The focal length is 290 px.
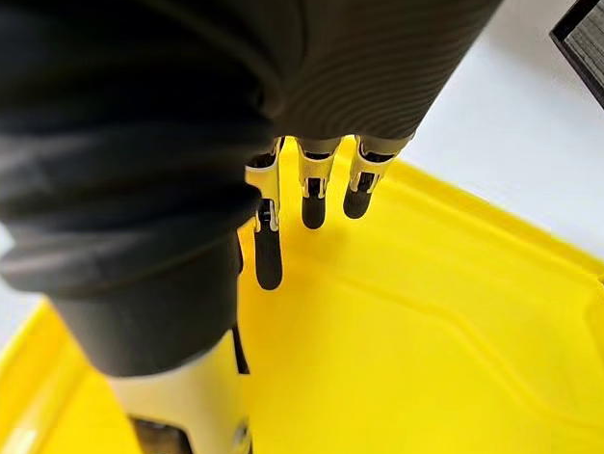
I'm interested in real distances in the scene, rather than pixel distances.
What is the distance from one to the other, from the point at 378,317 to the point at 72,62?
19.1 centimetres

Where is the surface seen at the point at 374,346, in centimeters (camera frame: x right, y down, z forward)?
(4.5, 7.5, 18.0)

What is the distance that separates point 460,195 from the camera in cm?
26.2

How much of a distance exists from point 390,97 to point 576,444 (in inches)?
10.41

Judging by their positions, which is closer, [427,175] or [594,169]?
[427,175]

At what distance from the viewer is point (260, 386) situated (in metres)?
0.154

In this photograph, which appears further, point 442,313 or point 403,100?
point 442,313

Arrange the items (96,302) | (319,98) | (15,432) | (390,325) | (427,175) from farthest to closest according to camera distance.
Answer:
(427,175) > (390,325) > (15,432) > (319,98) > (96,302)

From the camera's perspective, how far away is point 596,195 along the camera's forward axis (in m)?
0.350

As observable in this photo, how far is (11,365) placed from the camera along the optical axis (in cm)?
11.9

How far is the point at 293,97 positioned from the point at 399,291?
17.0 centimetres

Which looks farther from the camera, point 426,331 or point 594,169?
point 594,169

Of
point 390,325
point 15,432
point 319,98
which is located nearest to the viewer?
point 319,98

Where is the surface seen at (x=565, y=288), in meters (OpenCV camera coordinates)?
(0.230, 0.054, 0.253)

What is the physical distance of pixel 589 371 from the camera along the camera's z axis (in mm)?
222

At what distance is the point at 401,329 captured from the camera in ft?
0.628

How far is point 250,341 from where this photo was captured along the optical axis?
0.164 meters

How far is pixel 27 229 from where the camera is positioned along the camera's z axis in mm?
45

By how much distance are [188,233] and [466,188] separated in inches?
11.67

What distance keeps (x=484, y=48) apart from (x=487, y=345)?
493 millimetres

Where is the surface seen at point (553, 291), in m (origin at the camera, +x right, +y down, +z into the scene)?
(0.213, 0.055, 0.247)

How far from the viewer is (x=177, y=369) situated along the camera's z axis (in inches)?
2.30

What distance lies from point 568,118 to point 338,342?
51.6 centimetres
